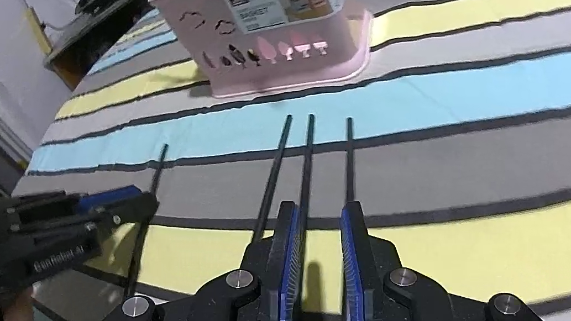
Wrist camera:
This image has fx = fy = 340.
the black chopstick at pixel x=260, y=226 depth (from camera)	19.0 cm
